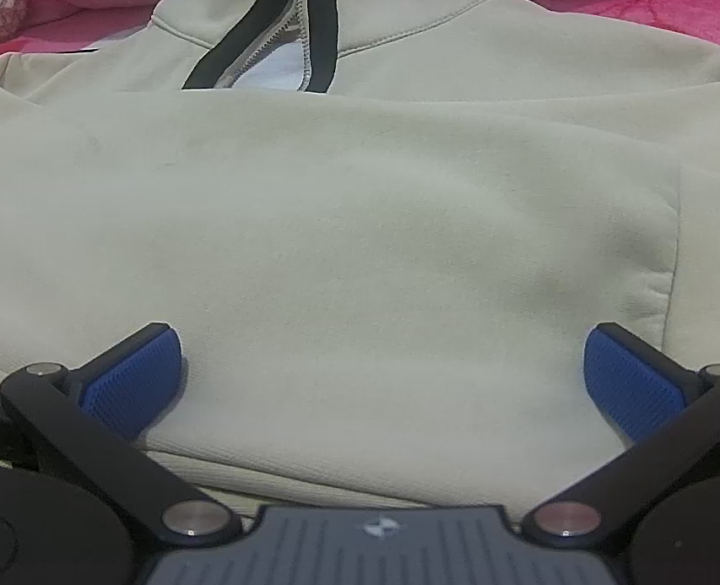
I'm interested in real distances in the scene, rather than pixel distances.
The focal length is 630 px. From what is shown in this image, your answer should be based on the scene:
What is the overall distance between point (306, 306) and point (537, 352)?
0.195ft

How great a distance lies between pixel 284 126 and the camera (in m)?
0.22

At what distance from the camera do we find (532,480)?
0.375 ft

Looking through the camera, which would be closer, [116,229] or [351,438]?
[351,438]

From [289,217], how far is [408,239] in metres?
0.04

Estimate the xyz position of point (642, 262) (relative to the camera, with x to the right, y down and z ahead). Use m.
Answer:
(0.073, -0.006, 0.151)

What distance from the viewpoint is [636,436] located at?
110 millimetres

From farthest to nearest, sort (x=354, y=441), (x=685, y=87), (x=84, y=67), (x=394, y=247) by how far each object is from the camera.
(x=84, y=67)
(x=685, y=87)
(x=394, y=247)
(x=354, y=441)

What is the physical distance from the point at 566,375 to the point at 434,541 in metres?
0.10

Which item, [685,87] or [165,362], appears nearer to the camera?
[165,362]

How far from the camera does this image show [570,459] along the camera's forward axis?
0.384 feet

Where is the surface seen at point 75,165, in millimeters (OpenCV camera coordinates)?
(-115, -48, 233)

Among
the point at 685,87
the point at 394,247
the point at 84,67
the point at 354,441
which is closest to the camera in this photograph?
the point at 354,441

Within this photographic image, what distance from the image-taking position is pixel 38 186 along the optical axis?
8.86 inches

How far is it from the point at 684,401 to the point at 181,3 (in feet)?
1.11

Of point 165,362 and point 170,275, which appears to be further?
point 170,275

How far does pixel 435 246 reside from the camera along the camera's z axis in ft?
0.56

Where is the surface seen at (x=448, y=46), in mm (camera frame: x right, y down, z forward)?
(41, -112, 271)

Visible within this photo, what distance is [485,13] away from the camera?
0.28 meters

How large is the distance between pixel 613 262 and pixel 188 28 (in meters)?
0.26

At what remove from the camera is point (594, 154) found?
168 mm

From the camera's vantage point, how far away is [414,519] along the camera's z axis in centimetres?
6.0
